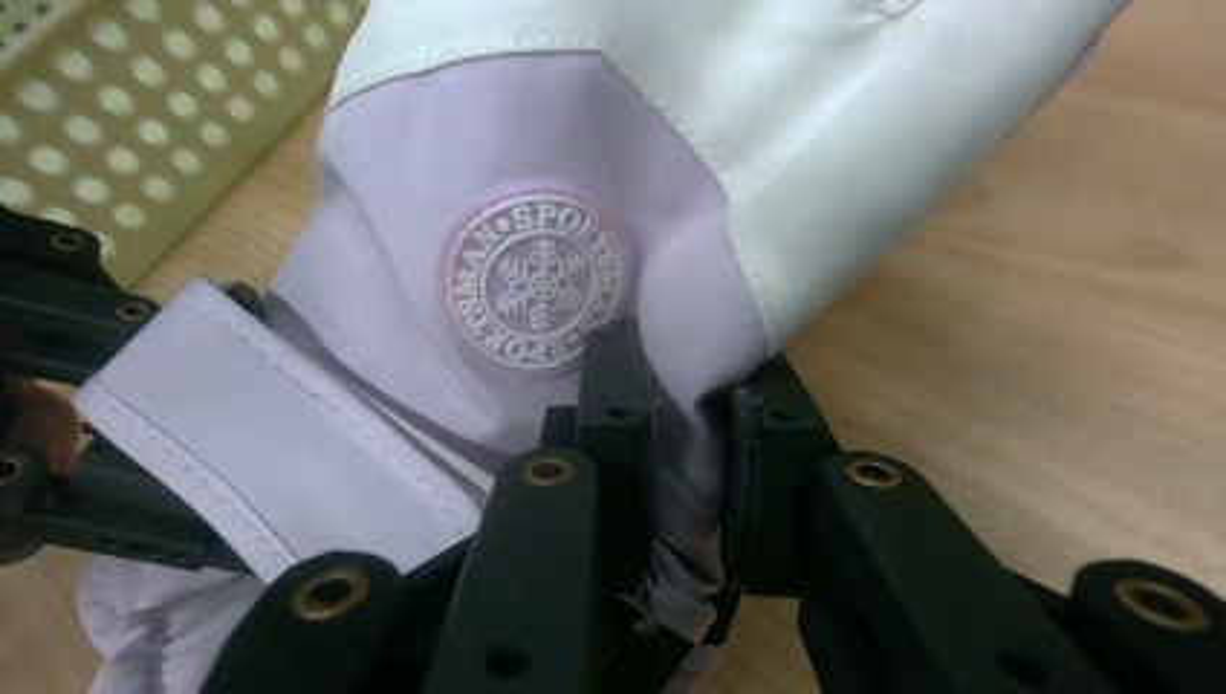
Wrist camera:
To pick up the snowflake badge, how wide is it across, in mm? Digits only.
24

